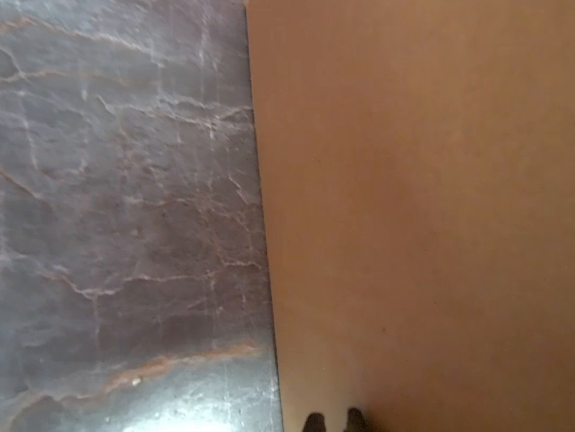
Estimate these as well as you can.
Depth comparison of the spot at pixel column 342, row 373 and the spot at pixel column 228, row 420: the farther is the spot at pixel column 228, row 420.
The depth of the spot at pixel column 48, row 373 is 12.7 cm.
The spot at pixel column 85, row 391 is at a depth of 13.0 cm.
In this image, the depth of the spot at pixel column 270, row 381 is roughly 15.4 cm.
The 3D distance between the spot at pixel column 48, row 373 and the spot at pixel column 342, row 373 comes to 9.5 cm.
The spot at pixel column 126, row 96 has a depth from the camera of 13.9 cm.
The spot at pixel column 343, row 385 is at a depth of 10.2 cm.
